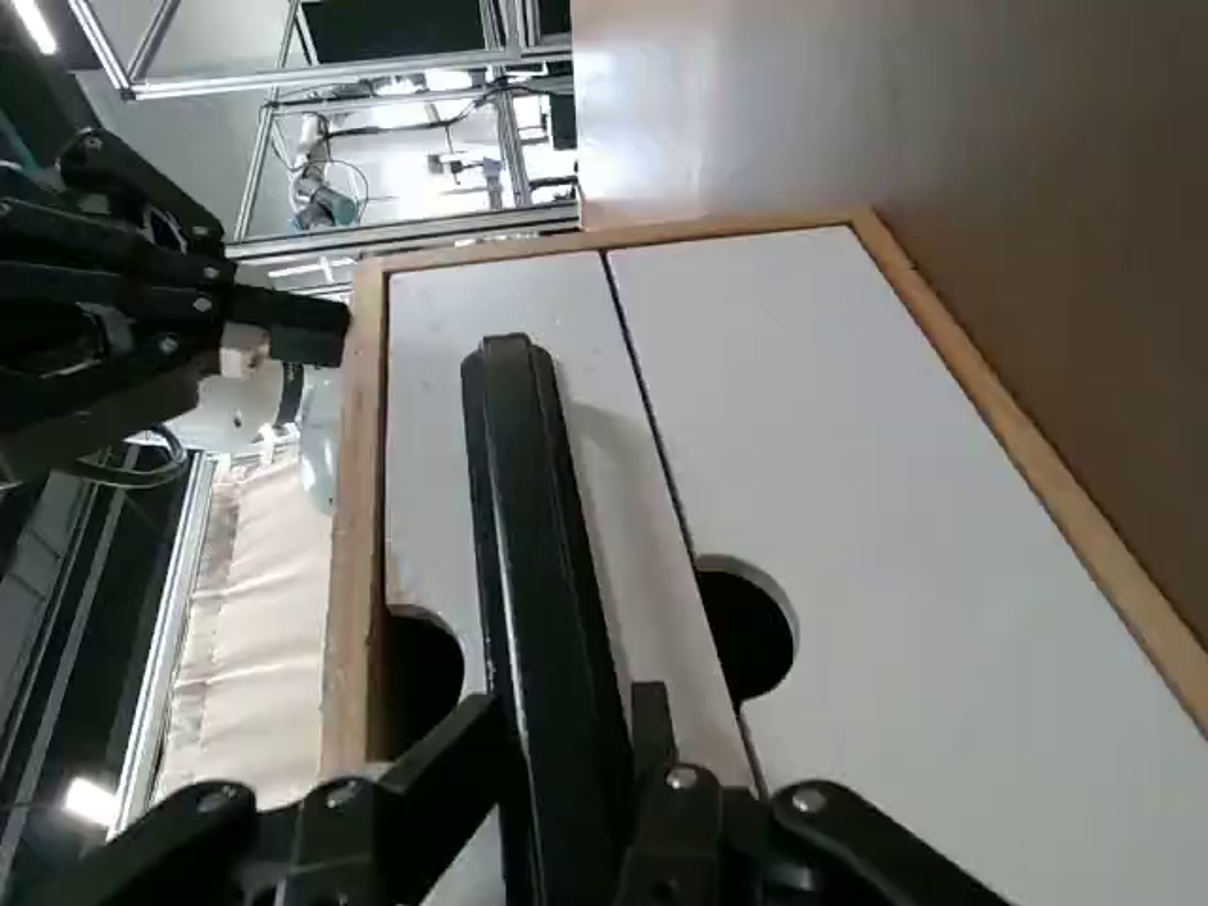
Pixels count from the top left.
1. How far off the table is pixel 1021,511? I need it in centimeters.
roughly 2 cm
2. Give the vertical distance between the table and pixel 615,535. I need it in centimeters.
roughly 13 cm
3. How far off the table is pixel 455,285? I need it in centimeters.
roughly 17 cm
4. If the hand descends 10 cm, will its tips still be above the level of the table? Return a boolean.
true
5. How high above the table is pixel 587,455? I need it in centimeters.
roughly 13 cm
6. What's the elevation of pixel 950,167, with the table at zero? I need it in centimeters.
roughly 0 cm
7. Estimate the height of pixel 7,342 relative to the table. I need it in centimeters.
roughly 30 cm
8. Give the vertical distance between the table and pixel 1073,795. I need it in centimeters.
roughly 5 cm
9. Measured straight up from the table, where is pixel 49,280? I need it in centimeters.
roughly 28 cm
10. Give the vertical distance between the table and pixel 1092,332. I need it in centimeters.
roughly 0 cm
